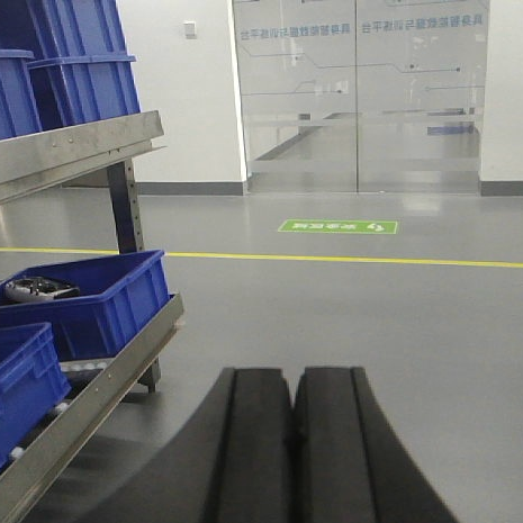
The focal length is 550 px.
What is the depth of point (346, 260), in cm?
285.8
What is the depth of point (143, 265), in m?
1.508
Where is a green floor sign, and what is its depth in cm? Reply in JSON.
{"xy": [294, 225], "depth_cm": 349.0}
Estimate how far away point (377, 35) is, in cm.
380.3
